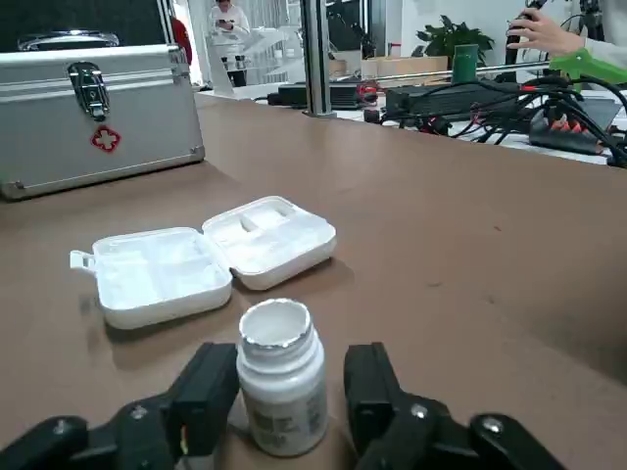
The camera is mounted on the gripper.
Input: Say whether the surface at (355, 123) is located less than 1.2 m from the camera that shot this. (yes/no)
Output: Yes.
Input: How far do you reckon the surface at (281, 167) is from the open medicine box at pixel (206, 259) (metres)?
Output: Around 0.267 m.
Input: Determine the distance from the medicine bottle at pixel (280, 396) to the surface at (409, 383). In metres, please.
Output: Around 0.073 m.
